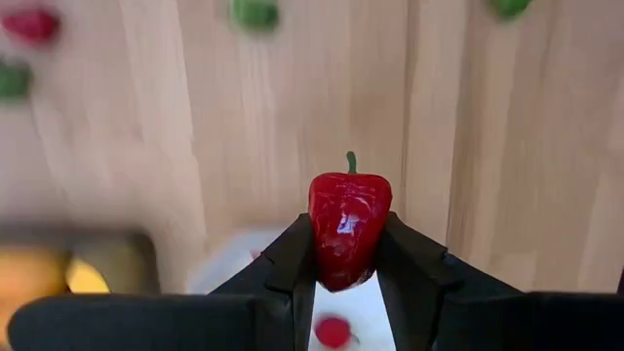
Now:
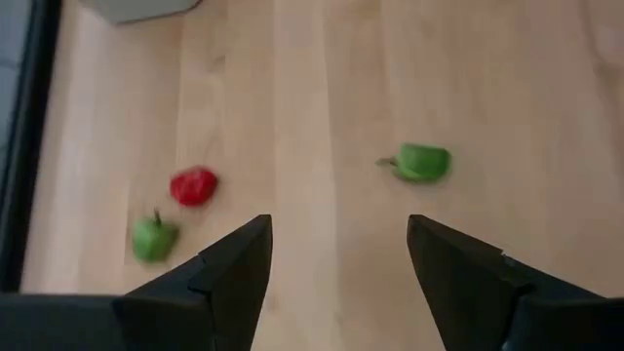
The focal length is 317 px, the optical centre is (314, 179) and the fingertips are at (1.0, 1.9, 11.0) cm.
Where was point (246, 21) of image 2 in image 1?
out of view
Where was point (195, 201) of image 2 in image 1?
[37, 35]
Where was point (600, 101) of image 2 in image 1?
out of view
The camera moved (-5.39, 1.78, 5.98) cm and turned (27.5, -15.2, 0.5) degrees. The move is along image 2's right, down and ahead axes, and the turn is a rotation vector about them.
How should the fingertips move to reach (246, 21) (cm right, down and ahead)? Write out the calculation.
Match in image 1: out of view, so can't triangulate
Estimated depth ≈ 29.6 cm
Right of the camera = (x − centre x) × depth / focal length = (246 − 314) × 29.6 / 317 = -6.3 cm
Down from the camera = (y − centre y) × depth / focal length = (21 − 179) × 29.6 / 317 = -14.8 cm
Offset = (right, down, depth) − fingertips = (-6.3, -14.8, 29.6) − (1.0, 1.9, 11.0) = (-7.3, -16.7, 18.6) cm
Between the fingers? no
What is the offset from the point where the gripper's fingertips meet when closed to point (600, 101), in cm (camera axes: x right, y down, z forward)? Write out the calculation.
Match in image 1: out of view, so can't triangulate
Estimated depth ≈ 21.1 cm
Right of the camera ≈ 19.3 cm
Down from the camera ≈ -5.2 cm
Offset = (right, down, depth) − fingertips = (19.3, -5.2, 21.1) − (1.0, 1.9, 11.0) = (18.3, -7.1, 10.1) cm
Between the fingers? no
